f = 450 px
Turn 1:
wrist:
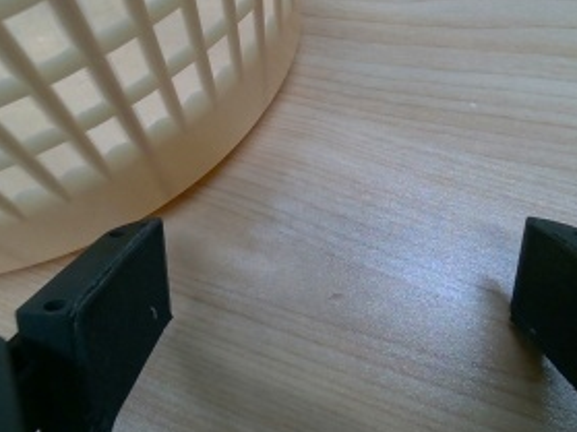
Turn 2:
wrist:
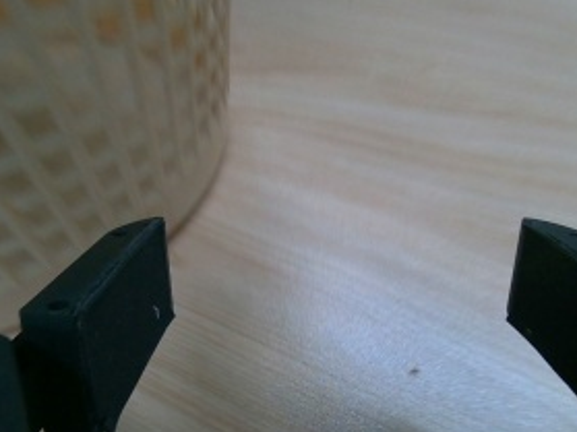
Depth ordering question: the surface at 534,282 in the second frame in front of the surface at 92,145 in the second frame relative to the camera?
yep
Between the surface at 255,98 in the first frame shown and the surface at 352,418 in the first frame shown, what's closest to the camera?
the surface at 352,418 in the first frame shown
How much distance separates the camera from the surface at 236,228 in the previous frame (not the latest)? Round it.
12 centimeters
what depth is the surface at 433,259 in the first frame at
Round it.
11 centimeters
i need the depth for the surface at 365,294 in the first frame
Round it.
11 centimeters
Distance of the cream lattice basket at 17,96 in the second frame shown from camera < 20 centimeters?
yep
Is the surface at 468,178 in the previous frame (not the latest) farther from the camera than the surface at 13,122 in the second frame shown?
yep
